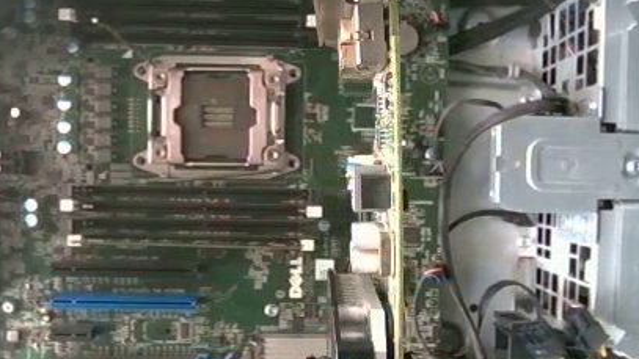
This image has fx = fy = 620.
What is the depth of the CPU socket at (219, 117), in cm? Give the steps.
Real size ≈ 8.3 cm
Edge pixels: (149, 117), (284, 117)
Size in the image = 284 - 149 = 135 px
Distance = focal length * real size / size in the image = 620 * 8.3 / 135 = 38.1 cm
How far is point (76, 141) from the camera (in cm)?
38.1
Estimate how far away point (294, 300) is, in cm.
39.1
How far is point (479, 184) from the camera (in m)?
0.403
